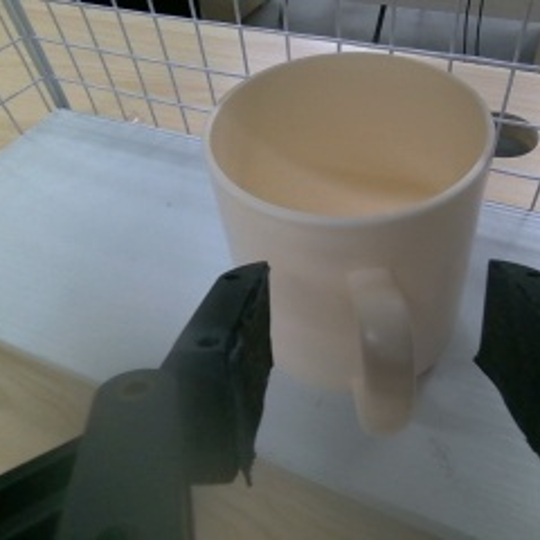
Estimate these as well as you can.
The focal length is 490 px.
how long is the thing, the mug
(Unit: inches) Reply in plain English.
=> Estimated 4.5 inches.
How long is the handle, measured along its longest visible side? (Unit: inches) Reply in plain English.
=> My estimate is 1.6 inches.
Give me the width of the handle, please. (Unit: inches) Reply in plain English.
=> Something like 0.4 inches.
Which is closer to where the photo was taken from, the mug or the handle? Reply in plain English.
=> Looks like the handle.
